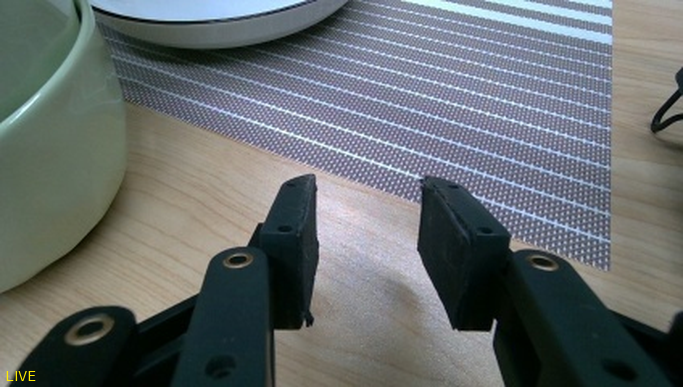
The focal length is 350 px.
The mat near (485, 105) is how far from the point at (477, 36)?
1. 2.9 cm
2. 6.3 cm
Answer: 2.
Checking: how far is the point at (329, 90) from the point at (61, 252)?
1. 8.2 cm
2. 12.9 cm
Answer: 2.
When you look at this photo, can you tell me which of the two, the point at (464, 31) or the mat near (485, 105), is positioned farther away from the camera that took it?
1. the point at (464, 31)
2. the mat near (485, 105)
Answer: 1.
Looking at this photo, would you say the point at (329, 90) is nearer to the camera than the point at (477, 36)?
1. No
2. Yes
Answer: 2.
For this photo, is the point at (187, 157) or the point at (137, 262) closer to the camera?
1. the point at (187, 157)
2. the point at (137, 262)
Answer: 2.
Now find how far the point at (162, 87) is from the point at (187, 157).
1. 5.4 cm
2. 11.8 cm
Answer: 1.
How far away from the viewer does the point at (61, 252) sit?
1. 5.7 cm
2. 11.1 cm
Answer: 2.
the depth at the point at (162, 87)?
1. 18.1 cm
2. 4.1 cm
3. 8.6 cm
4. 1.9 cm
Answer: 1.
